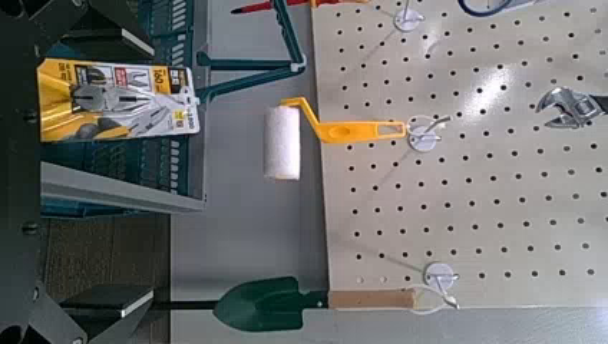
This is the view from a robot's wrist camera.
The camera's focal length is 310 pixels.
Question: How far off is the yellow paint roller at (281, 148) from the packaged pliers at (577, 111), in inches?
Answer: ~11.5 inches

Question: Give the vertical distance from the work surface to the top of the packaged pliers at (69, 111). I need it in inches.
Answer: ~9.9 inches

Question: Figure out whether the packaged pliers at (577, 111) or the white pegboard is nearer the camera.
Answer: the packaged pliers

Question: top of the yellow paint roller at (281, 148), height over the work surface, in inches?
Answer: ~5.5 inches

